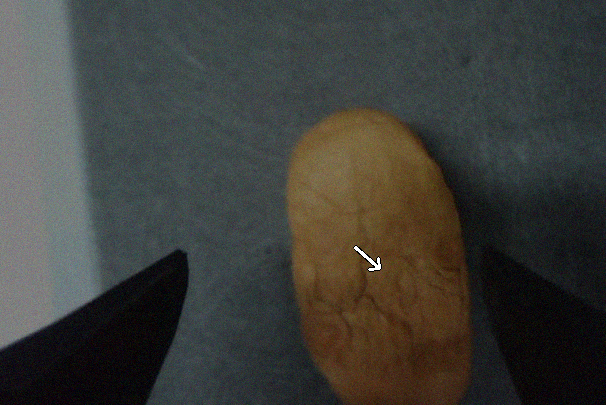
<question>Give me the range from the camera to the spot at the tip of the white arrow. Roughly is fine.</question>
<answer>13 cm</answer>
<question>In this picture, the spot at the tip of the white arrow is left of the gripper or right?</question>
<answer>Right</answer>
